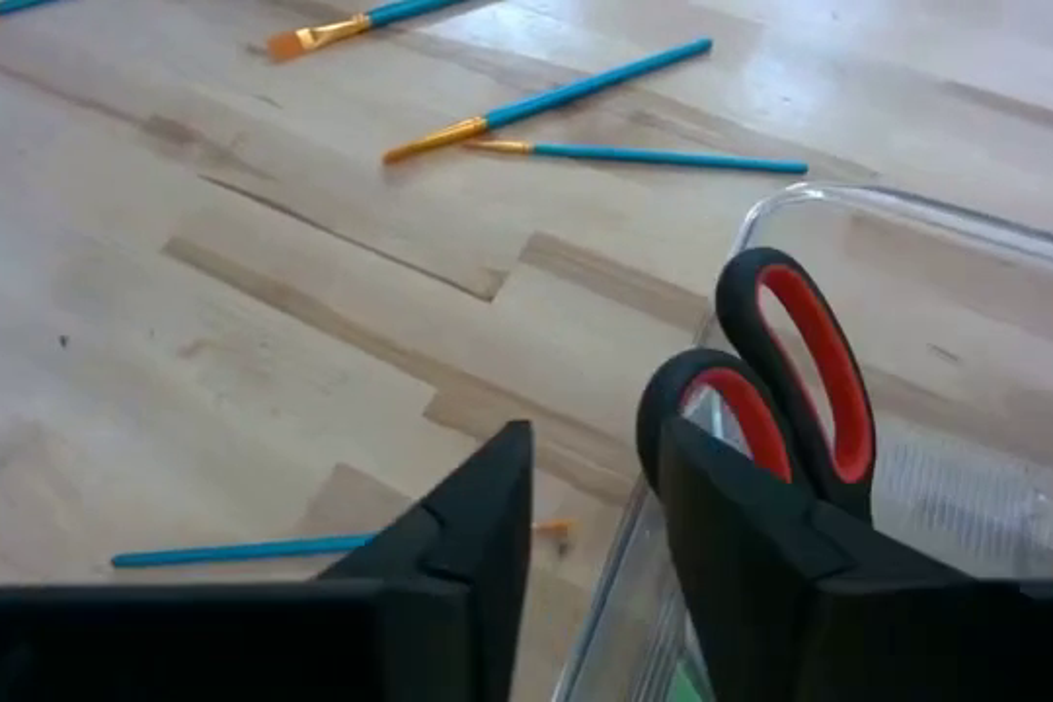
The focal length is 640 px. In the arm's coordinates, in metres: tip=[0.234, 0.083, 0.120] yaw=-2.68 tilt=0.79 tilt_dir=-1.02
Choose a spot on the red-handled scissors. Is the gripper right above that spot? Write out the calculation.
Red-handled scissors: at (753, 379)
Where the gripper would land: (610, 554)
Gap right in the picture ~ 0.035 m
Gap up in the picture ~ 0.027 m
Picture right, in the arm's axes = (cos(yaw), sin(yaw)) = (cos(-2.68), sin(-2.68)) = (-0.895, -0.445)
Picture up, in the arm's axes = (-sin(yaw), cos(yaw)) = (0.445, -0.895)
Move = gap right * picture right + gap up * picture up = 0.035 * (-0.895, -0.445) + 0.027 * (0.445, -0.895) = (-0.019, -0.040) m
Goal = tip + move = (0.234, 0.083) + (-0.019, -0.040) = (0.215, 0.043) m
Distance to move = sqrt((-0.019)**2 + (-0.040)**2) = 0.044 m
Lined up (within 0.02 m)? 0.044 >= 0.02, so no
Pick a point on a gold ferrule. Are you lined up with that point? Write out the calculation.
Gold ferrule: at (467, 127)
Where the gripper would land: (610, 554)
Gap right in the picture ~ -0.063 m
Gap up in the picture ~ 0.203 m
Picture right, in the arm's axes = (cos(yaw), sin(yaw)) = (cos(-2.68), sin(-2.68)) = (-0.895, -0.445)
Picture up, in the arm's axes = (-sin(yaw), cos(yaw)) = (0.445, -0.895)
Move = gap right * picture right + gap up * picture up = -0.063 * (-0.895, -0.445) + 0.203 * (0.445, -0.895) = (0.147, -0.154) m
Goal = tip + move = (0.234, 0.083) + (0.147, -0.154) = (0.381, -0.071) m
Distance to move = sqrt(0.147**2 + (-0.154)**2) = 0.213 m
Lined up (within 0.02 m)? 0.213 >= 0.02, so no
